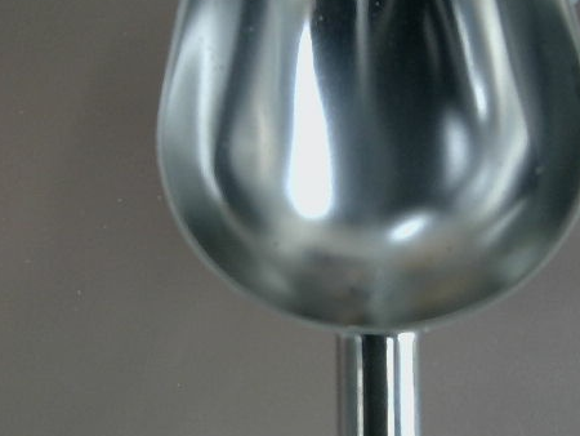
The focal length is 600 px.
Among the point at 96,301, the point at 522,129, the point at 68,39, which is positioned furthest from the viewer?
the point at 96,301

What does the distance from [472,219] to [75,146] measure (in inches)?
10.44

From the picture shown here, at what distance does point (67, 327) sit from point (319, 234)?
10.93 inches

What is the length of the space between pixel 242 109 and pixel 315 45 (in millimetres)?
21

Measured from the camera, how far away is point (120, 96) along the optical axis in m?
0.332

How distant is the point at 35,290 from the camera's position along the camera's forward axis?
1.168ft

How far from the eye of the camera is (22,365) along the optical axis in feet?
1.199

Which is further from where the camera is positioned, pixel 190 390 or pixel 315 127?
pixel 190 390

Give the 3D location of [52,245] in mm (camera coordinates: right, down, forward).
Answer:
(-136, 16, 350)

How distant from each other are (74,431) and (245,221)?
0.301 metres

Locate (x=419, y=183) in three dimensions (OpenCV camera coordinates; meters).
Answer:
(0.028, -0.007, 0.128)

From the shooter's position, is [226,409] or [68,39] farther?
[226,409]

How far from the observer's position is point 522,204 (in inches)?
5.47

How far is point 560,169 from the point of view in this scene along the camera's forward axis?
169 mm

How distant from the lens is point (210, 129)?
0.453 ft

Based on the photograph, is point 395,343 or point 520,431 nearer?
point 395,343

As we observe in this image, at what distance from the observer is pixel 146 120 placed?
0.334m

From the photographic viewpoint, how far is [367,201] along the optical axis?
4.94 inches

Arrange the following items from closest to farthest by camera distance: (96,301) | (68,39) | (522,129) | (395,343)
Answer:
(395,343) → (522,129) → (68,39) → (96,301)

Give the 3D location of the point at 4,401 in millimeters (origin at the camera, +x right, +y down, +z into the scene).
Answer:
(-174, 112, 370)

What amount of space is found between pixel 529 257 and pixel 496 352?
0.763ft

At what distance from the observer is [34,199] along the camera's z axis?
346mm

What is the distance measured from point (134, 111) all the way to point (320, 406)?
20.5 centimetres
